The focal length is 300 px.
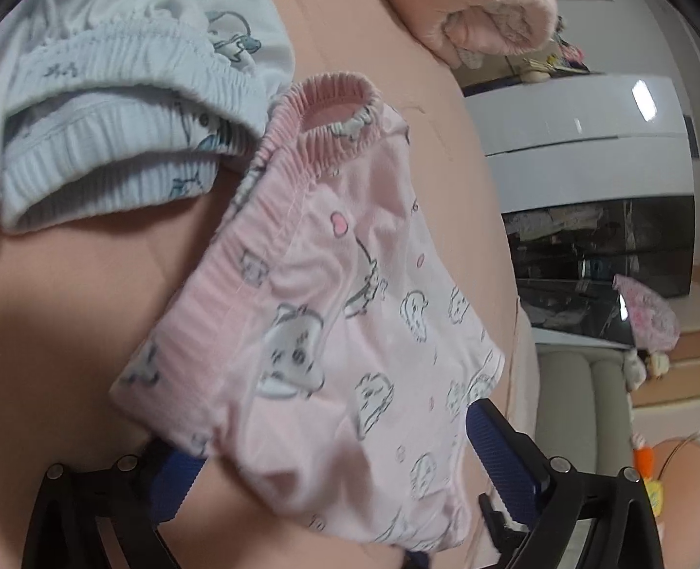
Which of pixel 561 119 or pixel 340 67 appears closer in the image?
pixel 340 67

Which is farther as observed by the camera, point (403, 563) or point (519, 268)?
point (519, 268)

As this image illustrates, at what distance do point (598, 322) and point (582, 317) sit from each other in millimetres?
164

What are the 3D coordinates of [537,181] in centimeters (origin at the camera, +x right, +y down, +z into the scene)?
(117.0, -67.5, 150.4)

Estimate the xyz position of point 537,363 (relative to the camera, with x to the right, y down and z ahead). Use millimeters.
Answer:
(914, 362, 1185)

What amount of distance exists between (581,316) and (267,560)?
2518 millimetres

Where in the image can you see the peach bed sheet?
(56, 321)

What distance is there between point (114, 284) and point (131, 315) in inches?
0.50

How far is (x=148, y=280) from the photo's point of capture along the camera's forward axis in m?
0.09

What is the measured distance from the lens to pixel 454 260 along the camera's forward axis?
0.45 m

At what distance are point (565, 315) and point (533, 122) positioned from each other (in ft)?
4.74

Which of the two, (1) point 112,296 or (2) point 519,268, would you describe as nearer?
(1) point 112,296

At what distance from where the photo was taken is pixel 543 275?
182.9 centimetres

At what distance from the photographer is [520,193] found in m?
1.61

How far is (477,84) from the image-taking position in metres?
1.34

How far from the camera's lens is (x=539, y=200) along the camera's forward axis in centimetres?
156.7

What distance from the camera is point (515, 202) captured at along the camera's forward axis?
1657 millimetres

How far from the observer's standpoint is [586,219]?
1.47 metres
